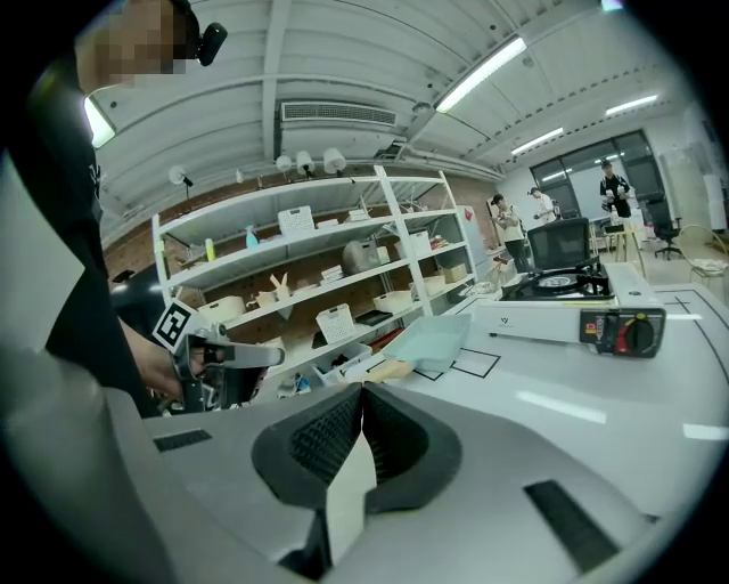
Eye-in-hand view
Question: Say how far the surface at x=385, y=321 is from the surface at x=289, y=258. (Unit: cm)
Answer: Approximately 114.7cm.

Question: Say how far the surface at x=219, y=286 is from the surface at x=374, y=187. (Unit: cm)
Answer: Approximately 186.0cm.

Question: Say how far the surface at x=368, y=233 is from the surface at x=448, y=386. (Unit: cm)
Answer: Approximately 172.4cm.

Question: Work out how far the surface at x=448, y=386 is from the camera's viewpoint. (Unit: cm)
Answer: Around 24.8cm.

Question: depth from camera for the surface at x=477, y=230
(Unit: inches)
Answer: Close to 82.9in.

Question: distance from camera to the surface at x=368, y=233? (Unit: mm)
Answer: Maybe 1751mm.

